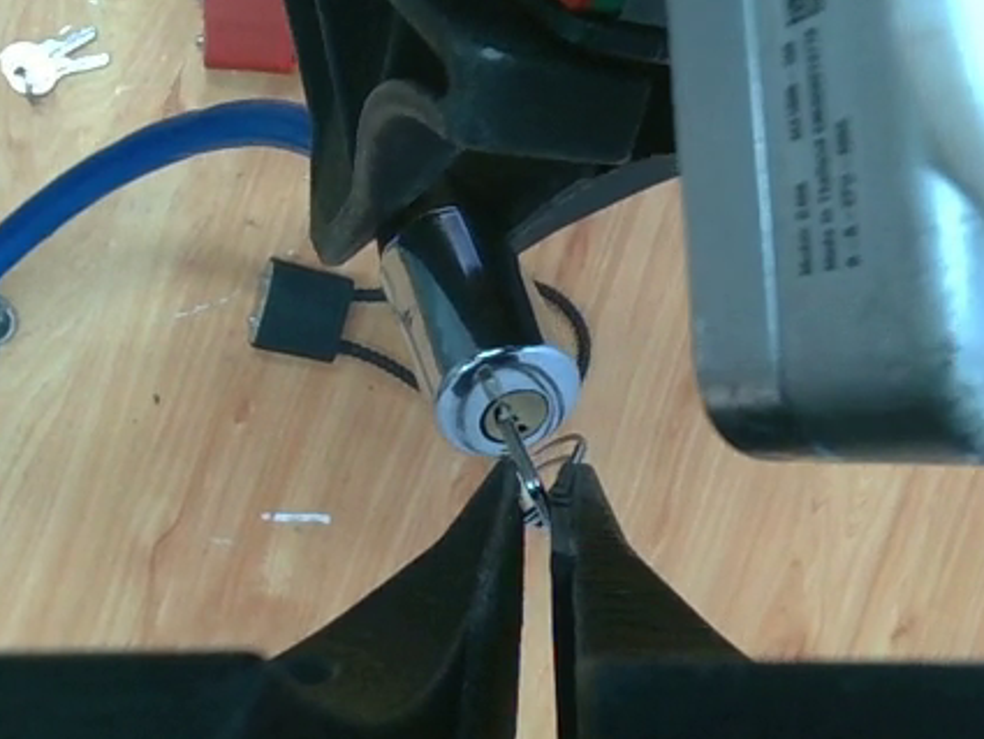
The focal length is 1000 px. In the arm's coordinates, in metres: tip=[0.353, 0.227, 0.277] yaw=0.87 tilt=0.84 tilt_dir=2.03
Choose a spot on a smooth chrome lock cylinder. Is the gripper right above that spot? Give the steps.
Smooth chrome lock cylinder: at (454, 283)
Going straight down, the gripper lands at: (301, 343)
Gap right in the image: about -0.005 m, after correcting for the viewing angle (in raw pixels, the point is right of the landing spot)
Gap up in the image: about 0.030 m
Image right, in the arm's axes = (cos(yaw), sin(yaw)) = (cos(0.87), sin(0.87)) = (0.645, 0.764)
Image up, in the arm's axes = (-sin(yaw), cos(yaw)) = (-0.764, 0.645)
Move = gap right * image right + gap up * image up = -0.005 * (0.645, 0.764) + 0.030 * (-0.764, 0.645) = (-0.026, 0.016) m
New position = tip + move = (0.353, 0.227) + (-0.026, 0.016) = (0.327, 0.243) m
Distance to move = sqrt((-0.026)^2 + 0.016^2) = 0.031 m
Lined up (within 0.02 m)? 0.031 >= 0.02, so no
